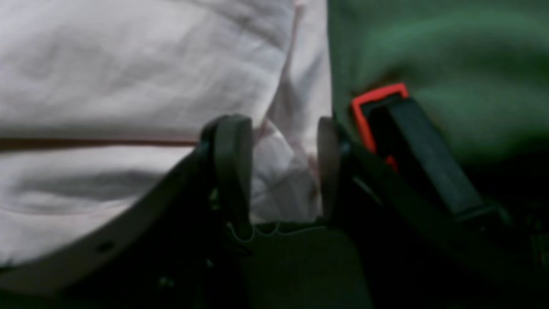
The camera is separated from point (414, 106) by 11.2 centimetres.
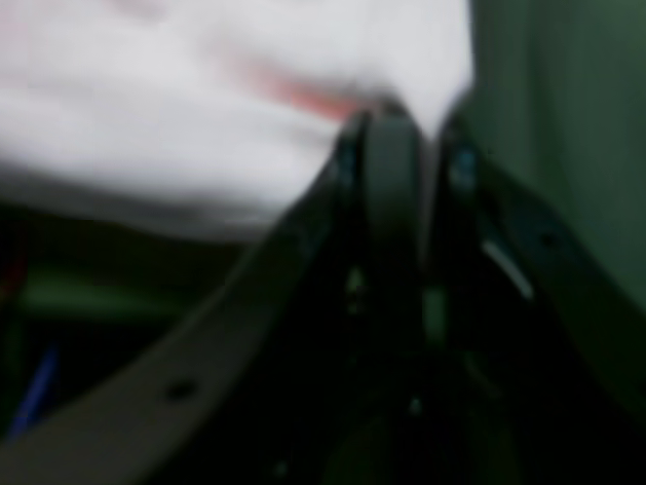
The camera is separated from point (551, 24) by 19.6 centimetres.
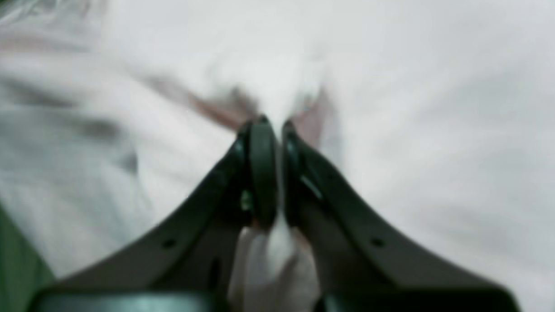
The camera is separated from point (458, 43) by 14.5 centimetres.
